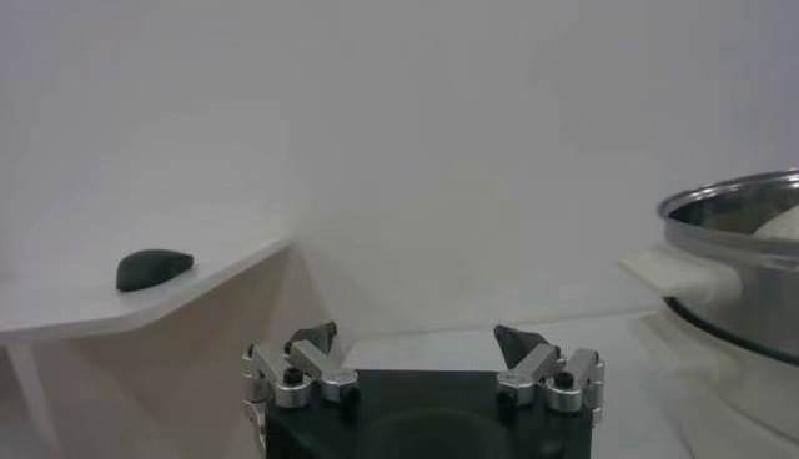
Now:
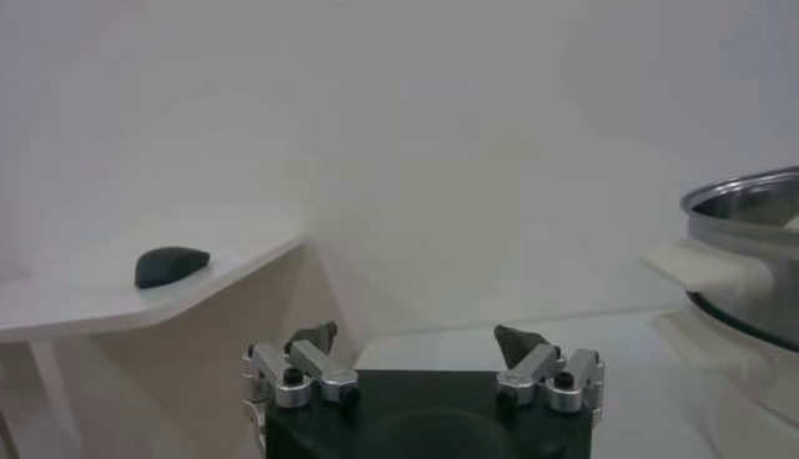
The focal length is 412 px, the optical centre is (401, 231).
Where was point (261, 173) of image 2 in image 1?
[247, 175]
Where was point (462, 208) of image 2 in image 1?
[448, 211]
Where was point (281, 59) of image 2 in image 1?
[267, 60]
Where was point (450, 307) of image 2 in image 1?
[435, 309]
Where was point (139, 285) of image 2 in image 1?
[120, 288]
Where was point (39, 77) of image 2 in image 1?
[17, 75]
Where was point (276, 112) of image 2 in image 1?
[262, 114]
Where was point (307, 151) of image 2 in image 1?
[293, 153]
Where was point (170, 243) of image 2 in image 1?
[153, 246]
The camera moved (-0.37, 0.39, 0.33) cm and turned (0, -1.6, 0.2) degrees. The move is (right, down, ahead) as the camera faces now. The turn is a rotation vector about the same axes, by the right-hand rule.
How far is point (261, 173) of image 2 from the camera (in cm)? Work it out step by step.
Same point in image 1: (247, 175)
Lens distortion: small
Corrected for the turn = (247, 175) rotated by (0, 1.6, -0.2) degrees = (260, 176)
Shift in y = 176 − 173 = 3 px, too small to triangulate
Estimated depth ≈ 69.6 cm
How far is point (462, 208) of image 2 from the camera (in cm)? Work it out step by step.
Same point in image 1: (448, 211)
Lens distortion: small
Corrected for the turn = (448, 211) rotated by (0, 1.6, -0.2) degrees = (460, 211)
Shift in y = 211 − 208 = 3 px, too small to triangulate
Estimated depth ≈ 65.2 cm
